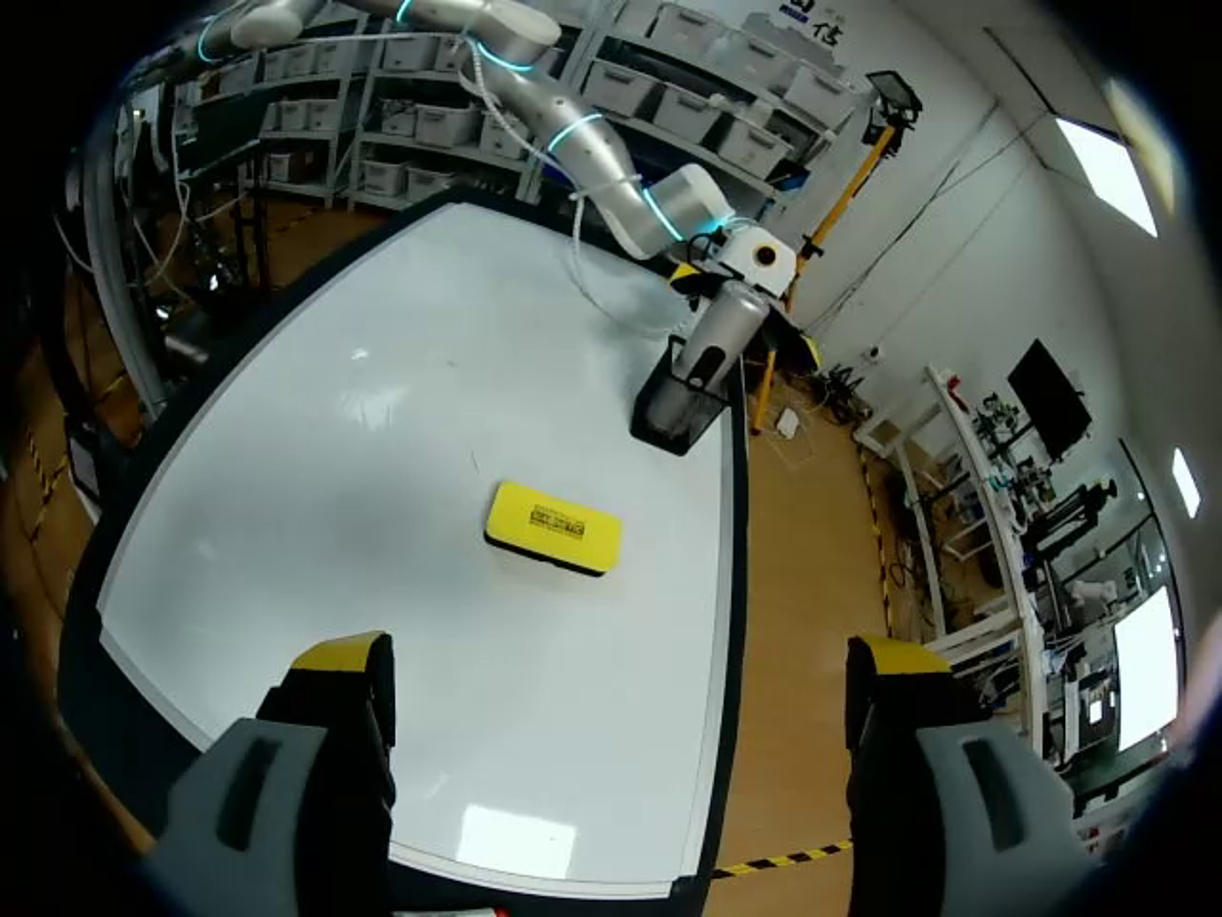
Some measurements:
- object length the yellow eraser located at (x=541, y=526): 11.0 centimetres
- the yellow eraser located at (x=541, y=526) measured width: 5.2 centimetres
